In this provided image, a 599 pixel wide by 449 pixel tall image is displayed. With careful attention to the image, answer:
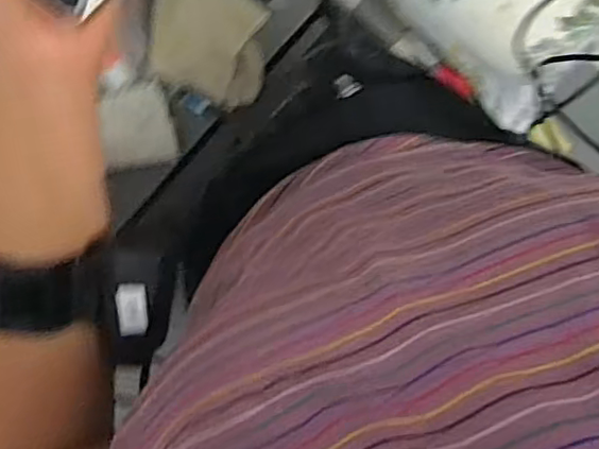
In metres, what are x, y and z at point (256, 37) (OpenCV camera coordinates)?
(-0.053, -0.232, 0.803)

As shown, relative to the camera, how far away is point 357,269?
0.28 metres

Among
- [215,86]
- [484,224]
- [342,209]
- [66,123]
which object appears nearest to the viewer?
[484,224]

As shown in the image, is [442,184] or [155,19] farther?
[155,19]

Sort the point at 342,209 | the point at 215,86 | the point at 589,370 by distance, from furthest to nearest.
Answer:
the point at 215,86
the point at 342,209
the point at 589,370

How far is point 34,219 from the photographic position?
0.997ft

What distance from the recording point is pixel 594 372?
20.1cm

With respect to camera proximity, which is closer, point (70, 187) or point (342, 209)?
point (70, 187)

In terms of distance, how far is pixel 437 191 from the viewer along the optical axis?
0.32 metres

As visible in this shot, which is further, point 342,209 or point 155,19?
point 155,19

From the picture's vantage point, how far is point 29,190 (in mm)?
299

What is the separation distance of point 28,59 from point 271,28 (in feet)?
1.81

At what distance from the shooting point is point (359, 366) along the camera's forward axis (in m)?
0.23

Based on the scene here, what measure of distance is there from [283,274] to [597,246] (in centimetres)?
13.3

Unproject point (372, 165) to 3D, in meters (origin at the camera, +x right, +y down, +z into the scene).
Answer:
(0.043, -0.036, 0.387)

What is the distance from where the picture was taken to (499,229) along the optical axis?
266 mm

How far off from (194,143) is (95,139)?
0.52 metres

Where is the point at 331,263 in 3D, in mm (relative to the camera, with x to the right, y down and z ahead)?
(14, 17, 288)

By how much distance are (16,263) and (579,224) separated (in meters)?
0.25

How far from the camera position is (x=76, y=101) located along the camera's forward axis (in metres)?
0.30

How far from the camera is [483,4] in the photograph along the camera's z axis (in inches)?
29.97

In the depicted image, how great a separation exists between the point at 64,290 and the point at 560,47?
68.2cm
